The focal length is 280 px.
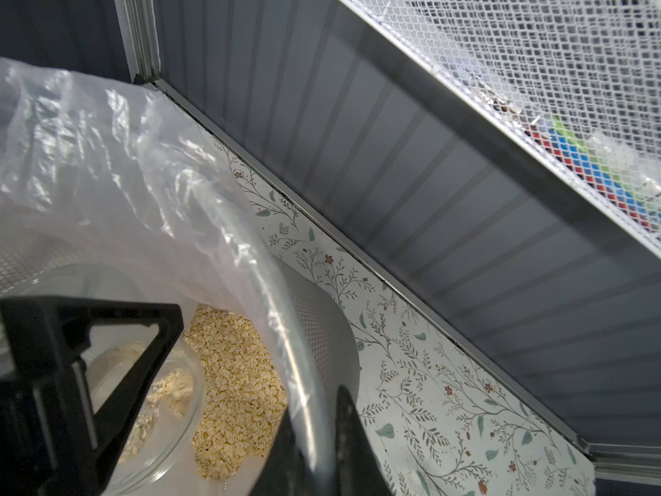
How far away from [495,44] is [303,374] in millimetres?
289

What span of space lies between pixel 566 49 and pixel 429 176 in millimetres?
198

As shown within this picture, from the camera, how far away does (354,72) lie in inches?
14.90

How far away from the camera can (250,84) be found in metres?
0.49

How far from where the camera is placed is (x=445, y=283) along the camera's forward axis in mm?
511

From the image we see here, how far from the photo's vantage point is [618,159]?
22.9 centimetres

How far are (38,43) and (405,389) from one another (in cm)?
80.1

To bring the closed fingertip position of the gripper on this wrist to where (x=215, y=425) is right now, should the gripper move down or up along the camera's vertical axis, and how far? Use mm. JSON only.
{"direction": "down", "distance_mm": 137}

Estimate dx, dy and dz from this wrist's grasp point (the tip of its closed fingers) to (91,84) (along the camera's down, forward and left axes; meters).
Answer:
(-0.113, 0.017, 0.099)

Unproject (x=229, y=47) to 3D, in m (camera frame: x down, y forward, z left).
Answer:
(-0.320, 0.465, 0.174)

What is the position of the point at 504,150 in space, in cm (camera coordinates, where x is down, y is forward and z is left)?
(-11.1, 34.0, -21.0)

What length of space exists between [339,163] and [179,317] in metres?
0.39

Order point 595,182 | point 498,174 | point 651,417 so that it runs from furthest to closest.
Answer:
point 651,417
point 498,174
point 595,182

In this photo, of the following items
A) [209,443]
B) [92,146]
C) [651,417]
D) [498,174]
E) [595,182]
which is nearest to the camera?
[92,146]

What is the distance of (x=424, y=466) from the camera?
0.42 meters

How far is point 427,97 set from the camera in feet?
1.15

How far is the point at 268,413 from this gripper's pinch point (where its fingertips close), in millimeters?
275

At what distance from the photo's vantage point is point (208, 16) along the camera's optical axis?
45.4 cm

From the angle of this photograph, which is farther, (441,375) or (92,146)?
(441,375)

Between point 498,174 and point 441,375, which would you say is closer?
point 498,174

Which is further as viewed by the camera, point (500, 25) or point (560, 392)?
point (560, 392)

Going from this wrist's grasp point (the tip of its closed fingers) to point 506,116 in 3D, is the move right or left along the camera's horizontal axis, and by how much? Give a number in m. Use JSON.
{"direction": "right", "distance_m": 0.142}

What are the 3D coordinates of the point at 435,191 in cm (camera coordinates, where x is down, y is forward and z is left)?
(-8.0, 41.7, -15.6)

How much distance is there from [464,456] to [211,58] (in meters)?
0.77

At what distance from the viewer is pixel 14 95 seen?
4.48 inches

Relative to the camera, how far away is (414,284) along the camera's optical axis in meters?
0.55

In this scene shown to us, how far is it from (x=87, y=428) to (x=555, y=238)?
0.47 m
